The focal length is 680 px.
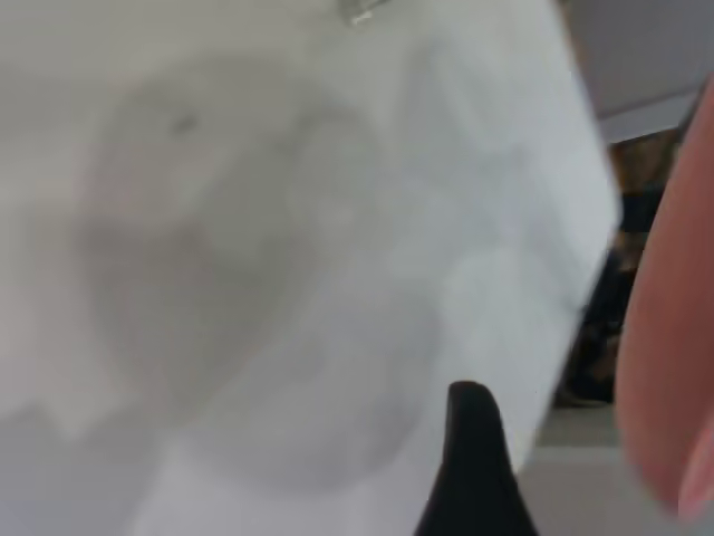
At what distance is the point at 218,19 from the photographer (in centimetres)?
24.8
